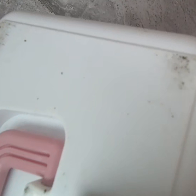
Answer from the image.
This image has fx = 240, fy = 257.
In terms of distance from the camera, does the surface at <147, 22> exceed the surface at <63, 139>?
yes

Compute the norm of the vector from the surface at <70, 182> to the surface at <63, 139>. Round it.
0.02 m

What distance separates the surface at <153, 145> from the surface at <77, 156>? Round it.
0.03 m

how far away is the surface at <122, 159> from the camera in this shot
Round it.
0.09 m

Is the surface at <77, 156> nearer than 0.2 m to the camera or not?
yes

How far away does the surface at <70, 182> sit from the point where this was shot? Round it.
0.10 m

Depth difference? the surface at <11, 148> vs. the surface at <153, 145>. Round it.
0.04 m

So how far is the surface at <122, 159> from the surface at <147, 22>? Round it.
0.18 m

